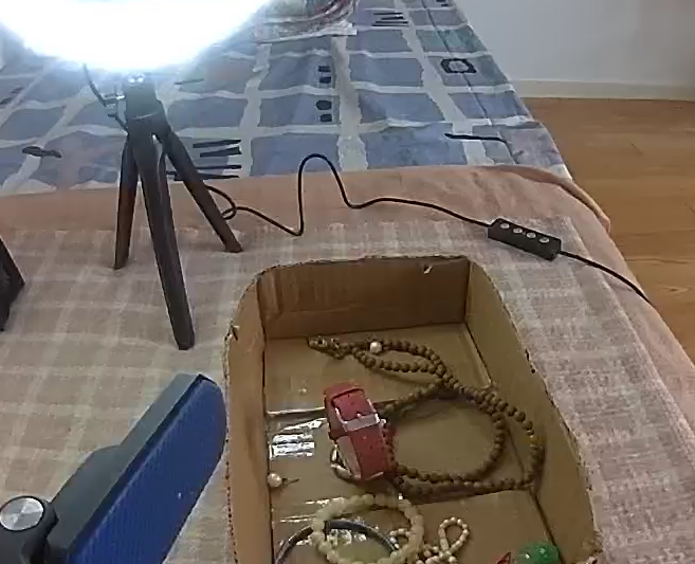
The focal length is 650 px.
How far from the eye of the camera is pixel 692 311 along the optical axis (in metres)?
0.983

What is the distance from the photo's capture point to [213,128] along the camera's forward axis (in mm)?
870

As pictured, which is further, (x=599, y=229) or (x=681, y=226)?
(x=681, y=226)

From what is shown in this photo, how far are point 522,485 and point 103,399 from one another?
292 mm

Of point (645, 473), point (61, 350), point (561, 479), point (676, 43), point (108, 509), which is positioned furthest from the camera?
point (676, 43)

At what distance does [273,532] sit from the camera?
1.166ft

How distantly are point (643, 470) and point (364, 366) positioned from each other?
0.661ft

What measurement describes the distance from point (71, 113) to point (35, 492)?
708 millimetres

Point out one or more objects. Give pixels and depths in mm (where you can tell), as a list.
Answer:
- black tripod (157, 217): 483 mm
- red-strapped watch (360, 429): 352 mm
- shallow cardboard tray (559, 407)
- long brown bead necklace (474, 407)

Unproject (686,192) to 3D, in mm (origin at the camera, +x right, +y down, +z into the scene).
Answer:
(757, -191, 1315)

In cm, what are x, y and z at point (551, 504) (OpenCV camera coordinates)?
(10.9, 12.8, 34.0)

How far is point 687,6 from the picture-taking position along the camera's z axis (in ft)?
5.245

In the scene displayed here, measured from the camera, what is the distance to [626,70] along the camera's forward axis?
1.730 metres

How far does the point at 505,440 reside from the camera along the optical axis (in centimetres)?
40.0

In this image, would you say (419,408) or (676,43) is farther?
(676,43)

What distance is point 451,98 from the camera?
946mm

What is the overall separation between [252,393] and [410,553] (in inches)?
5.80

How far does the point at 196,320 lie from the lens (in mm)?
522
